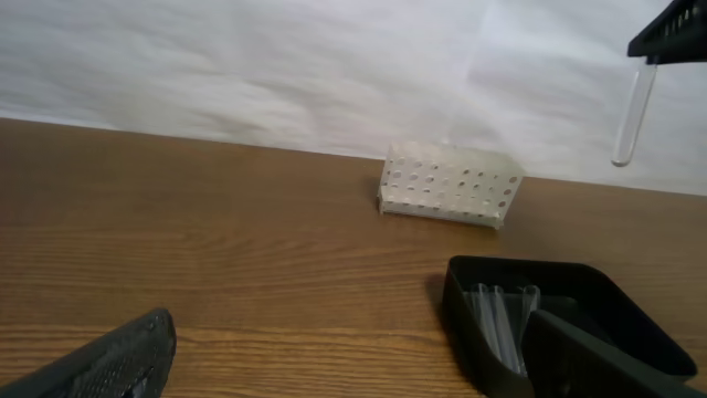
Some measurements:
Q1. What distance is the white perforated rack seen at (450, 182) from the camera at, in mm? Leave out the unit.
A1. 490

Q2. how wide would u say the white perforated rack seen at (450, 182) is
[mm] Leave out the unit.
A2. 99

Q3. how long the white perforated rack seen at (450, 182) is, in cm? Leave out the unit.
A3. 19.0

